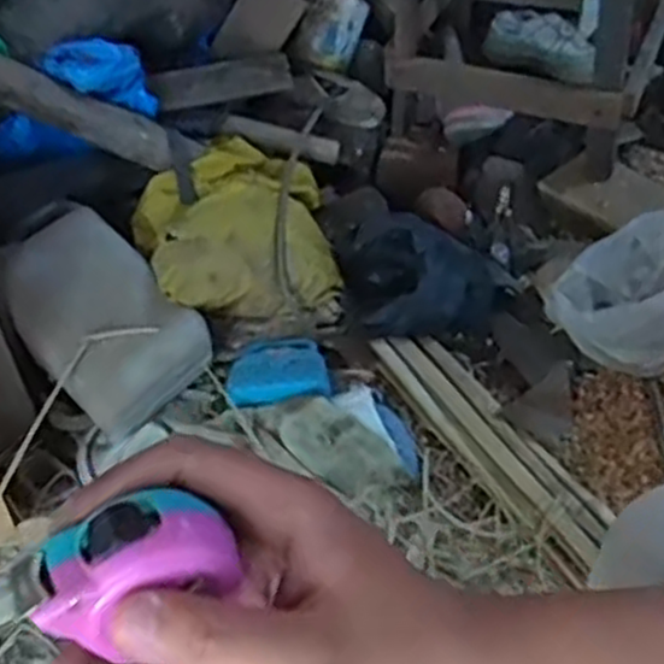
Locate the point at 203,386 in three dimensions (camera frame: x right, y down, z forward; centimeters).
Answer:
(-16.8, 7.1, 116.7)

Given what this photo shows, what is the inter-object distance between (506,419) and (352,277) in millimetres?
305

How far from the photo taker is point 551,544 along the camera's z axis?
99.3 cm

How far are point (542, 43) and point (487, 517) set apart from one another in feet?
2.990

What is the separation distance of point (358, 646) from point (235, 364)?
88.8 cm

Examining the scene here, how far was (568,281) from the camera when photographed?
44.26 inches

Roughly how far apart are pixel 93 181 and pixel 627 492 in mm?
802

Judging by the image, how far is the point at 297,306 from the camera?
1.213 meters

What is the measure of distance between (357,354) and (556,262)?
1.156 feet

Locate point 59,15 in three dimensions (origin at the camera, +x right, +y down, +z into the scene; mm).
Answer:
(-344, -400, 1112)

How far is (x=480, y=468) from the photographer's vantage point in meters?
1.068

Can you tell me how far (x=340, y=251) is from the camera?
4.305 feet

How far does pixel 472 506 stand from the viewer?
1063mm

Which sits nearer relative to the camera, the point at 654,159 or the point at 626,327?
the point at 626,327

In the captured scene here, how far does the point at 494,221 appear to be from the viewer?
142.9 centimetres

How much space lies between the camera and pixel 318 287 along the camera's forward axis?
1.236m

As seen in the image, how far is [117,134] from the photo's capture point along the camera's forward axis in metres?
1.157

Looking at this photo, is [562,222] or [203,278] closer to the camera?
[203,278]

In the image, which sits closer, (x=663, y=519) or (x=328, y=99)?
(x=663, y=519)

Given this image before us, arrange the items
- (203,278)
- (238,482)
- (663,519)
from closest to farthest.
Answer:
(238,482) → (663,519) → (203,278)

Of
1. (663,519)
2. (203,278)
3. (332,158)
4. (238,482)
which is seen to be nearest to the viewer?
(238,482)

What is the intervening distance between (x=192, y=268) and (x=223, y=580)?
808mm

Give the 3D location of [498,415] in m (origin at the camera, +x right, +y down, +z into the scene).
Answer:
(0.208, 0.104, 1.123)
